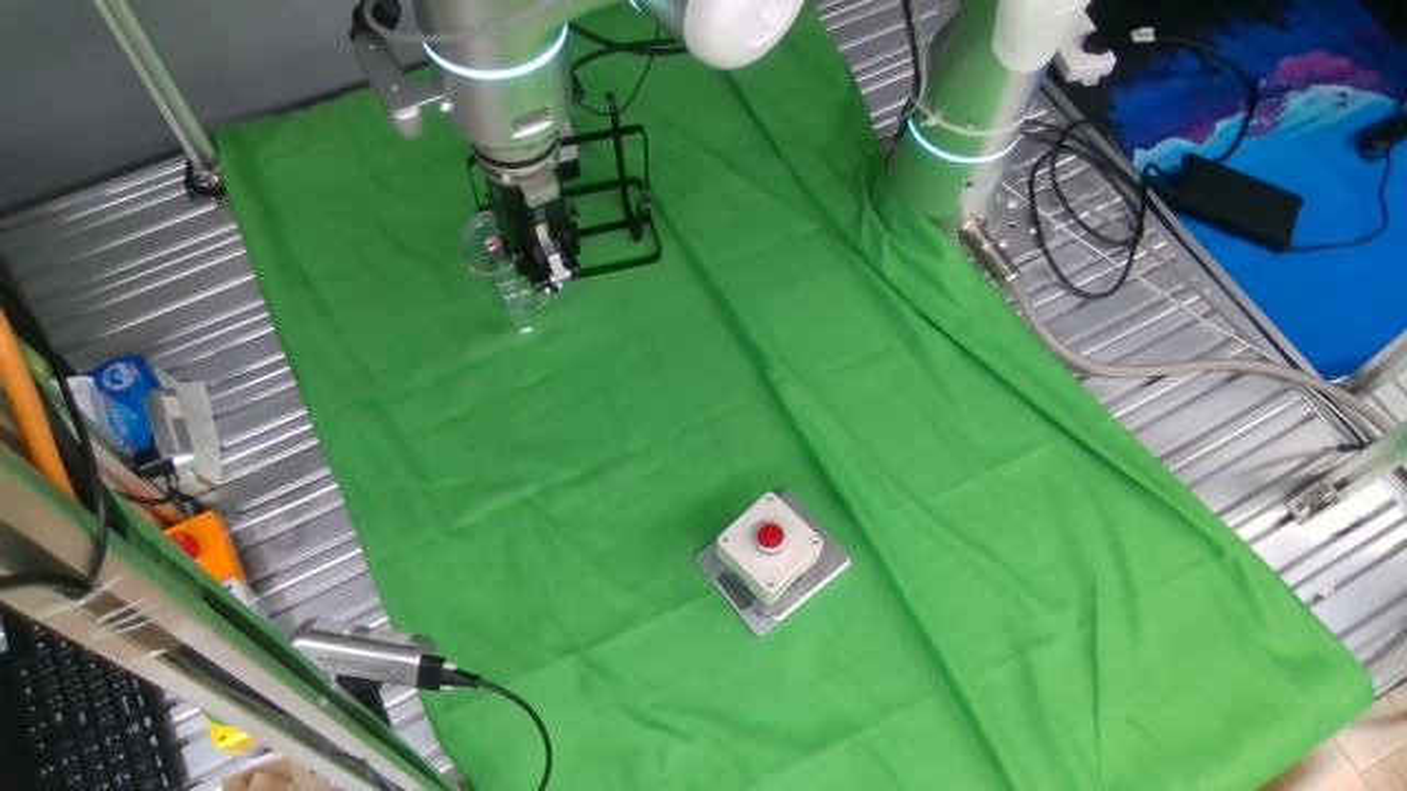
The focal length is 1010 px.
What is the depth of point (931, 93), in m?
1.032
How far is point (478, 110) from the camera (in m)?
0.709
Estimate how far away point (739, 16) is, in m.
0.620
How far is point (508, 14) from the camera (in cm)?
64.0
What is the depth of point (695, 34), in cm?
63.1
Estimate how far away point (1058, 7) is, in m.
0.900
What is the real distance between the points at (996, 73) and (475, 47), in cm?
53.4
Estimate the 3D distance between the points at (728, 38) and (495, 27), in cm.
14.9
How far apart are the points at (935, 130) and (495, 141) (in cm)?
51.7
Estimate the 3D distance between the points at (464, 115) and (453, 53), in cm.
5.8
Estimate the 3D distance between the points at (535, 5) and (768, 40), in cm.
15.1
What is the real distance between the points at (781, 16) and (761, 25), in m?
0.018
